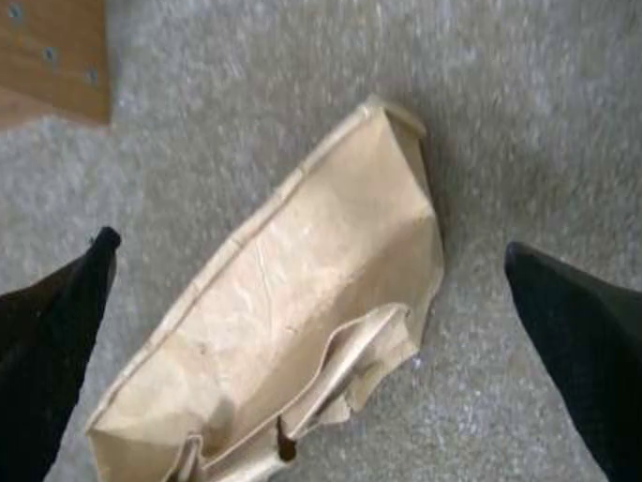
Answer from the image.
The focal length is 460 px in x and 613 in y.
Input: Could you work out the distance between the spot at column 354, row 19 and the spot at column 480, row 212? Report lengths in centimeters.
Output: 8.3 cm
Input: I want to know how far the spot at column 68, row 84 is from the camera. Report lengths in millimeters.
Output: 238 mm
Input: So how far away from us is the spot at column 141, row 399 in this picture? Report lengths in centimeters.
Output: 21.6 cm
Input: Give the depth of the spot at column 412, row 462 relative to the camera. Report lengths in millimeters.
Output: 196 mm
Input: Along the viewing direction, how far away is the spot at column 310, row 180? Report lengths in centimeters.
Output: 17.9 cm
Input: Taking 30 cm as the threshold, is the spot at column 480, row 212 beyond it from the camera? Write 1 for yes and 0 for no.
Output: 0
